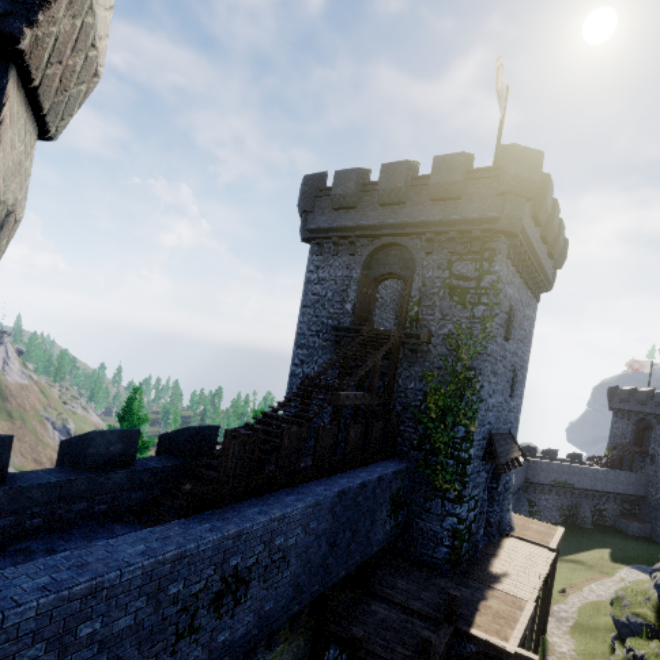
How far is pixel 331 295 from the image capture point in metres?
22.2

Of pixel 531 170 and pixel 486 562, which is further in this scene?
pixel 486 562

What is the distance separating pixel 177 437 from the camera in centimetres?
1266

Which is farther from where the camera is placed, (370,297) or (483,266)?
(370,297)

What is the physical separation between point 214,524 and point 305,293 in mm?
16084

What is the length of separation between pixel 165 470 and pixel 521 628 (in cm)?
1233

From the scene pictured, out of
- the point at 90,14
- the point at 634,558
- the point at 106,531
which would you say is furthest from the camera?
the point at 634,558

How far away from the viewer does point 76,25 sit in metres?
2.84

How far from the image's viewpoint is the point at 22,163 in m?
3.04

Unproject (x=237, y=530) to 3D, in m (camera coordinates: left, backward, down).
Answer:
(1.79, -8.11, 3.89)

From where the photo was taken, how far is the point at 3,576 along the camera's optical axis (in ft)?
17.4

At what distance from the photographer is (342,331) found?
69.0 ft

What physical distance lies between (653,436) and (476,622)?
172 ft

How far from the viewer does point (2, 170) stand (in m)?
2.62

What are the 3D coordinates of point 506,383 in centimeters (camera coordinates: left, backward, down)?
(-865, -2128, 267)

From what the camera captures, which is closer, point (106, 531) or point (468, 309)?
point (106, 531)

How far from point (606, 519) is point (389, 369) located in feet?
160

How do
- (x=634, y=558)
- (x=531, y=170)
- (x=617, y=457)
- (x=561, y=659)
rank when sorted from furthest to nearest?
(x=617, y=457), (x=634, y=558), (x=561, y=659), (x=531, y=170)

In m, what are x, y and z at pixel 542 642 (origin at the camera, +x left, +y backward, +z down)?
(-11.82, -23.05, 17.44)

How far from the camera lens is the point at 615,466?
52292 mm

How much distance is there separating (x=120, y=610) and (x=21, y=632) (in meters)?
1.40

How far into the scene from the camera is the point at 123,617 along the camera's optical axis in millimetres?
5981

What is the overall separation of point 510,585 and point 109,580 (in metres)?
16.6
